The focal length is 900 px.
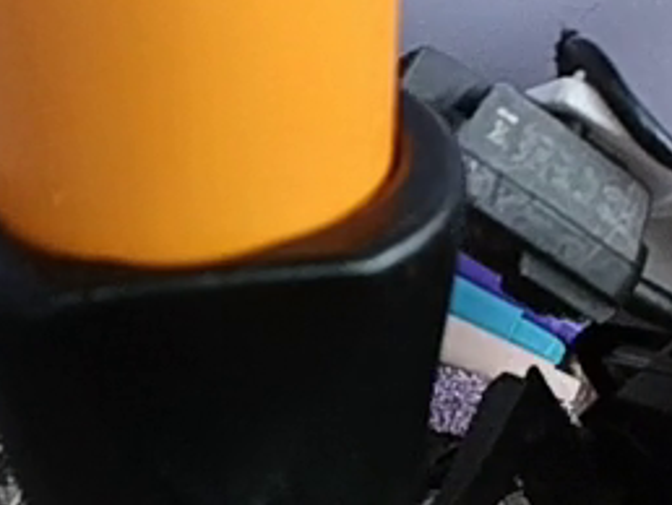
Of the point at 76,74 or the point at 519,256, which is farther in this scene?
the point at 519,256

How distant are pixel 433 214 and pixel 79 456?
0.094ft

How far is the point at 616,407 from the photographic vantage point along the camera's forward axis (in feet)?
0.562

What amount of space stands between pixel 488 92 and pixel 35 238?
0.099 m

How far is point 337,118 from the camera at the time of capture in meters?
0.051

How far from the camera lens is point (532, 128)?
0.463 ft

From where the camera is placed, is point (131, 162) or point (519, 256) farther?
point (519, 256)

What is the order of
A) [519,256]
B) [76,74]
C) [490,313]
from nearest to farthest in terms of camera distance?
[76,74] → [519,256] → [490,313]

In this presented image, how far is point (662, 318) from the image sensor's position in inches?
6.81

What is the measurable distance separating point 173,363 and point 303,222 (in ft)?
0.038

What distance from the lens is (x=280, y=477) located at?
0.059 metres

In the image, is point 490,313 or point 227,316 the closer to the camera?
point 227,316

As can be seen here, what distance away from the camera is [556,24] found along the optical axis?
2.513 feet

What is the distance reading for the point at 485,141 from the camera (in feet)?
0.451

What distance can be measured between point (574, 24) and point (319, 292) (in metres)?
0.763

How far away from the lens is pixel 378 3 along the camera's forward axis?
51 mm

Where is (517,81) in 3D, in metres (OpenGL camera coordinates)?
(0.170, 0.157, -0.813)

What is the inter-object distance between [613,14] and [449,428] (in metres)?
0.416

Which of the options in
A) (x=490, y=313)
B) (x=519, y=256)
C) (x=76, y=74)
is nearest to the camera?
(x=76, y=74)

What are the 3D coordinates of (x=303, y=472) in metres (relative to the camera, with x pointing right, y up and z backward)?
(-0.002, -0.015, -0.060)

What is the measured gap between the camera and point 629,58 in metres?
0.754

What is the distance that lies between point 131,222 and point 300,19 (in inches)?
0.59

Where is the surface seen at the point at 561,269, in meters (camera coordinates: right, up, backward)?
(0.039, -0.003, -0.151)
